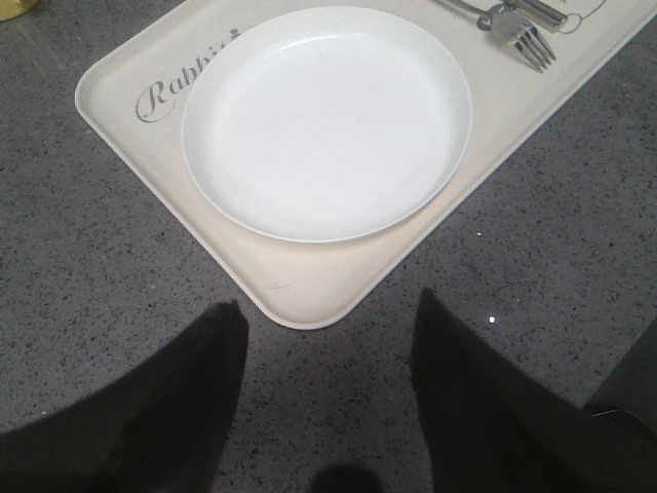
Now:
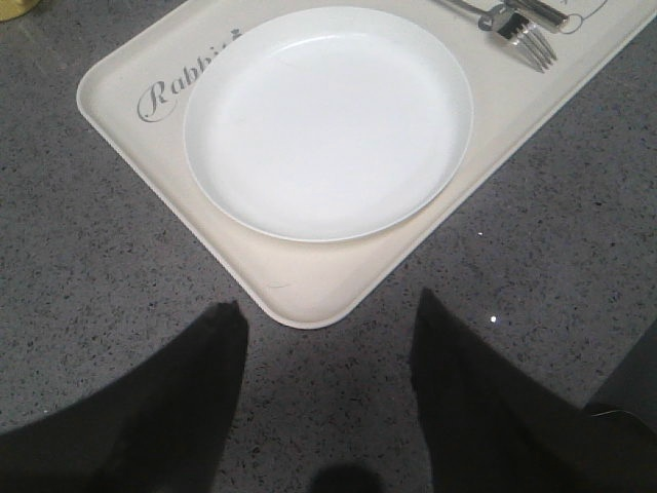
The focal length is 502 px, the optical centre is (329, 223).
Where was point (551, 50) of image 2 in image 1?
[550, 50]
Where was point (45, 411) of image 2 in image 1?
[44, 412]
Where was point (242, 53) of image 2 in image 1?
[241, 54]
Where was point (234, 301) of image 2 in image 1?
[233, 302]
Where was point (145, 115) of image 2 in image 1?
[143, 115]
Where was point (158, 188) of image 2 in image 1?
[157, 189]
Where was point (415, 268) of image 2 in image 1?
[413, 269]
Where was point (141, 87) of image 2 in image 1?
[139, 88]
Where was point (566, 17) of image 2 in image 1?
[565, 17]
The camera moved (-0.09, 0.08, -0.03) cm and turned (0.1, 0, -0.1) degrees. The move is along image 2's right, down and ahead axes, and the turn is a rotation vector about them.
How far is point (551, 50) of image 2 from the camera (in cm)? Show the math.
In image 1: (550, 50)
Lens distortion: small
Corrected for the turn = (550, 50) rotated by (-0.1, 0, 0.1) degrees = (550, 51)
Disparity in x = 550 - 551 = -1 px, too small to triangulate
Depth ≈ 34.6 cm
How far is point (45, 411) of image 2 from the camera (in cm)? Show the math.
In image 1: (44, 412)
Lens distortion: small
Corrected for the turn = (44, 412) rotated by (-0.1, 0, 0.1) degrees = (43, 413)
Disparity in x = 43 - 45 = -2 px, too small to triangulate
Depth ≈ 27.6 cm
